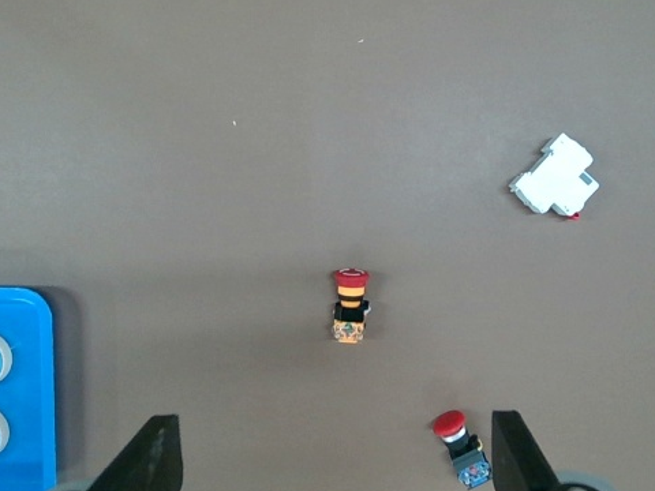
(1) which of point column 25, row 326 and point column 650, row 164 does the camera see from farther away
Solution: Seen from the camera, of point column 25, row 326 and point column 650, row 164 the further one is point column 25, row 326.
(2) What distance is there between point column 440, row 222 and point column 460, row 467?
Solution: The straight-line distance between point column 440, row 222 and point column 460, row 467 is 26.9 centimetres.
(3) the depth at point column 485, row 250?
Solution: The camera is separated from point column 485, row 250 by 57.2 centimetres.
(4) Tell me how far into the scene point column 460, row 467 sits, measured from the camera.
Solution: Point column 460, row 467 is at a depth of 57.3 centimetres.
